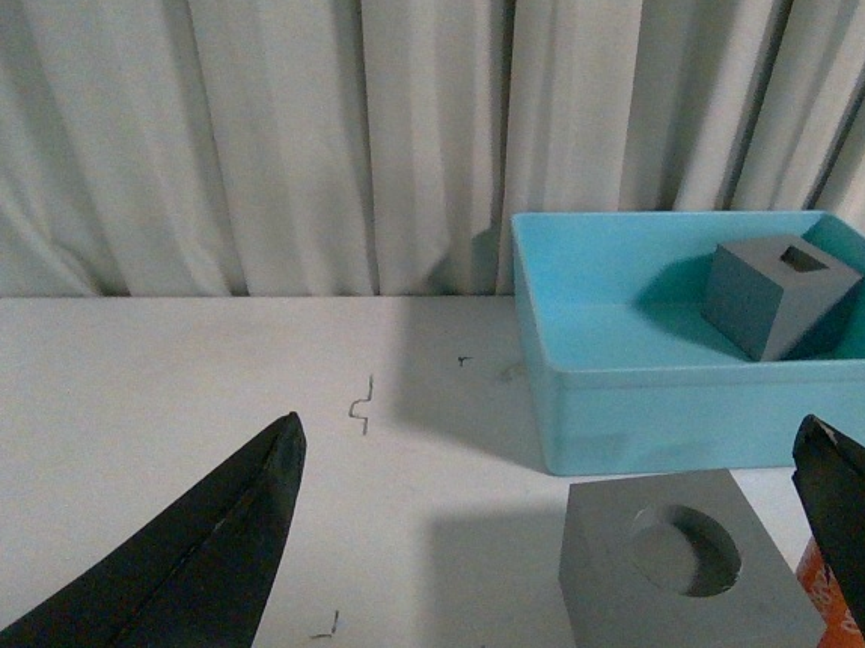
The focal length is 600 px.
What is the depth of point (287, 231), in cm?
58.4
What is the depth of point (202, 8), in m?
0.46
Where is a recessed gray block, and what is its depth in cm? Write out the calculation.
Position in the image: (671, 561)
Edges: (561, 559), (782, 559)
Size in the image = 782 - 561 = 221 px
True size ≈ 11.3 cm
Depth = focal length · true size / size in the image = 600 · 11.3 / 221 = 30.7 cm
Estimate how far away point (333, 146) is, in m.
0.54
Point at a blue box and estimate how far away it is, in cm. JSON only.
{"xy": [641, 391], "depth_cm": 37.5}
